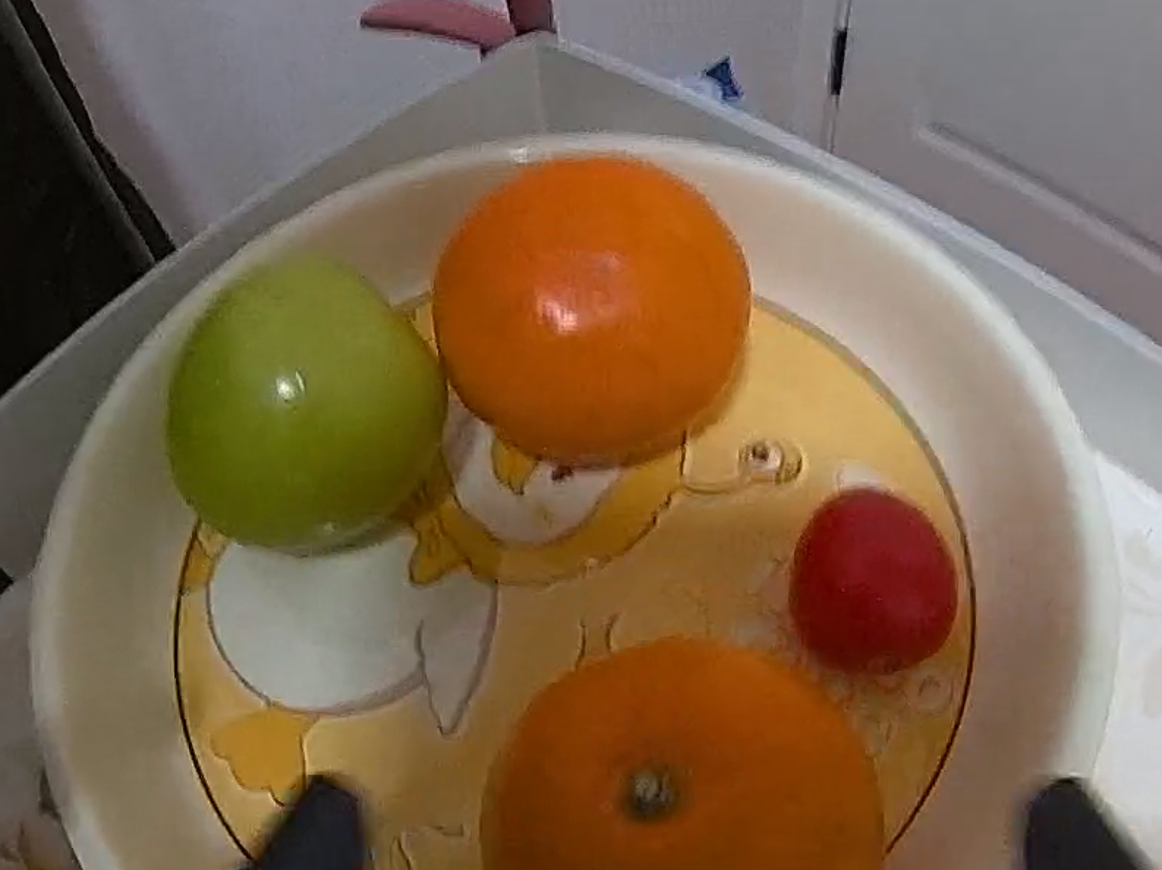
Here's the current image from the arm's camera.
Which is the wider of the two in real life, the red fruit @ <874, 588> or the large orange @ <679, 819>?
a. the large orange
b. the red fruit
a
As seen in the frame, should the red fruit @ <874, 588> be carried up or down to reach the large orange @ <679, 819>?
a. up
b. down
b
The red fruit @ <874, 588> stays where it is. Does the large orange @ <679, 819> need to be moved left or right to reach it?
a. right
b. left
a
